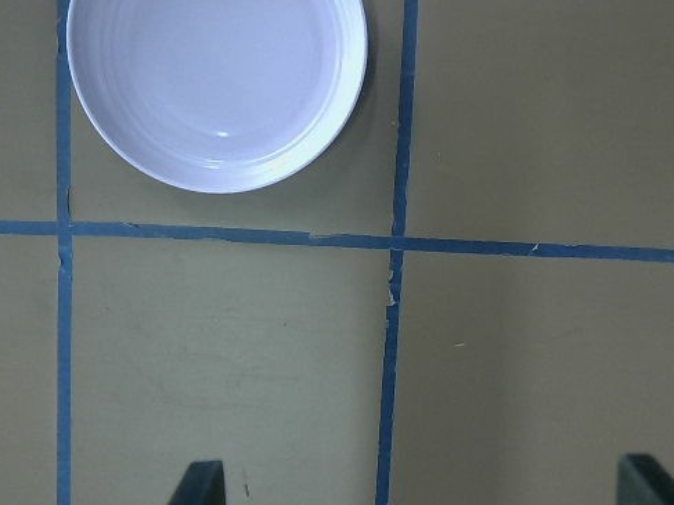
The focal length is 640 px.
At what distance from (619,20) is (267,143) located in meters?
0.265

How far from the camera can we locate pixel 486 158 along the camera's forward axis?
0.462 m

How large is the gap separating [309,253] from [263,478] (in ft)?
0.582

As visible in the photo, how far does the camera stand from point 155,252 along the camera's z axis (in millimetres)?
479

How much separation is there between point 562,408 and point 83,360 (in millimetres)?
363

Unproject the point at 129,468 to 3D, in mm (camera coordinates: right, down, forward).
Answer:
(-158, 165, 502)

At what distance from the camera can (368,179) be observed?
0.467 m

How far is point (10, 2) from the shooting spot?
0.459 metres

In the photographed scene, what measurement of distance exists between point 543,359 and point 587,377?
0.037 m

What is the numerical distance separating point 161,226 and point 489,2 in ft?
0.938

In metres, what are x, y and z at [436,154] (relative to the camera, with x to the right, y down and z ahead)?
(0.072, -0.072, 0.463)

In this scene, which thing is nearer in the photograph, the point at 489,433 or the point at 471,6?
the point at 471,6

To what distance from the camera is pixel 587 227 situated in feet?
1.526

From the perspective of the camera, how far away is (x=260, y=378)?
1.605ft

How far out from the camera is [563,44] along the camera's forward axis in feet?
1.474

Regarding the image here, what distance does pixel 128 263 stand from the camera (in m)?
0.481

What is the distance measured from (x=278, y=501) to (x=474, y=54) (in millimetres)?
366

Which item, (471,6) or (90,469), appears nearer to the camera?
(471,6)

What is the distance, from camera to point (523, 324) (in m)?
0.476

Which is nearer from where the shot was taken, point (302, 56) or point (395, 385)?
point (302, 56)

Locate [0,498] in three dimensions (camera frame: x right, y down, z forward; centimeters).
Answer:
(-25.8, 18.9, 50.8)
